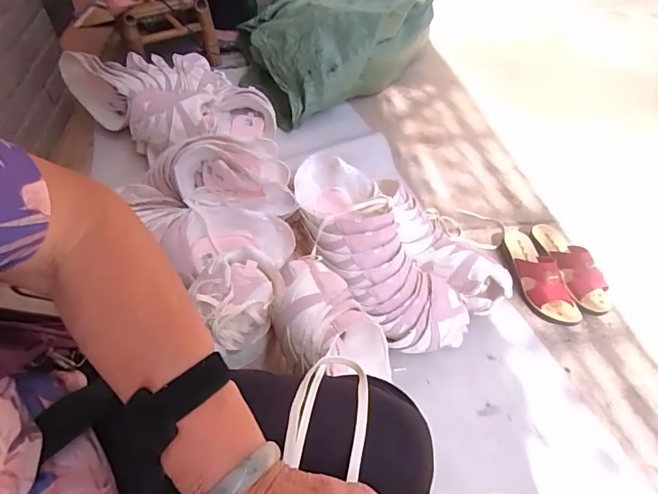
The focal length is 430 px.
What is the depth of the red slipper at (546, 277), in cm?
91.1
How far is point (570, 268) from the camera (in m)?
0.90
